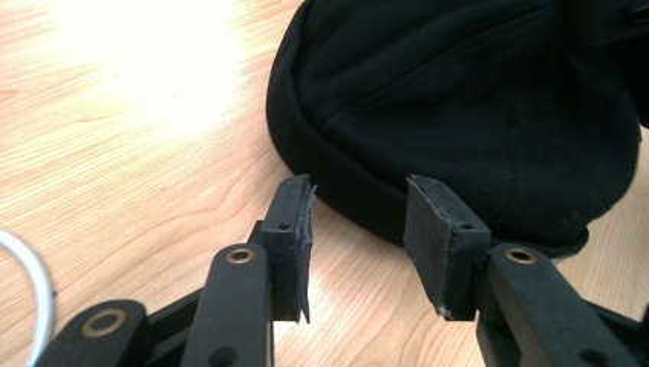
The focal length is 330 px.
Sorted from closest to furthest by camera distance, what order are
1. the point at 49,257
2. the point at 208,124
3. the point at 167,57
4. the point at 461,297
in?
the point at 461,297 → the point at 49,257 → the point at 208,124 → the point at 167,57

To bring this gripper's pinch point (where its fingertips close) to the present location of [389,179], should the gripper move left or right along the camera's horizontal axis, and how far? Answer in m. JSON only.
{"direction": "right", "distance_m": 0.021}

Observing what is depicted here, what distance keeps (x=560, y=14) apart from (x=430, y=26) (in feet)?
0.175

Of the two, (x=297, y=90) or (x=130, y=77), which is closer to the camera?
(x=297, y=90)

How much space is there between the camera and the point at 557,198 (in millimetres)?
148

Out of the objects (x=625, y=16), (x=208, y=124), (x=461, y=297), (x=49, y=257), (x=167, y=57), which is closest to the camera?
(x=461, y=297)

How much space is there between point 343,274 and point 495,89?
0.116m

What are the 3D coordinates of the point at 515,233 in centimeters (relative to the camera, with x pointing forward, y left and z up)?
(15.7, -9.0, -2.3)

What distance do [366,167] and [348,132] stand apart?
0.062 ft

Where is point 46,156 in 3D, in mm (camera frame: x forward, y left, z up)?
(190, 161, 16)

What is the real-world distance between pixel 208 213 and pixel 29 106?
5.62 inches

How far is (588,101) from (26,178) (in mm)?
285

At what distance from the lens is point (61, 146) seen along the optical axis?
0.644 feet

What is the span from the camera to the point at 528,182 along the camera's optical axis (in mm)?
147

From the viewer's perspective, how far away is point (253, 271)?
6.5 centimetres

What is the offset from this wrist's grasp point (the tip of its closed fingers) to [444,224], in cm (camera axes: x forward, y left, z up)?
(-3.6, -1.8, -0.2)

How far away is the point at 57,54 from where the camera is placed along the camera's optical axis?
245 millimetres

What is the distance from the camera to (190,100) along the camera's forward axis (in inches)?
9.36

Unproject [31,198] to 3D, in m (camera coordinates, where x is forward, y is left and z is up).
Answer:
(0.174, 0.155, -0.007)

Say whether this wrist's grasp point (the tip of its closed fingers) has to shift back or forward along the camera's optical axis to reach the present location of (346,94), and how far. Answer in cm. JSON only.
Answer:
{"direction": "forward", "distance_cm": 4.3}

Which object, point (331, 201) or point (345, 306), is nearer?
point (345, 306)

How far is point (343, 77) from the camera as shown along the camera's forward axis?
0.157m

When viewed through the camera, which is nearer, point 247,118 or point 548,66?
point 548,66

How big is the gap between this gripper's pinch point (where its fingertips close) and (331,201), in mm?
74

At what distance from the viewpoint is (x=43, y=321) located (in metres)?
0.137

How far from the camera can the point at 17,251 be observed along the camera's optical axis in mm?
153

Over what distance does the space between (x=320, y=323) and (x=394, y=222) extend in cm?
6.1
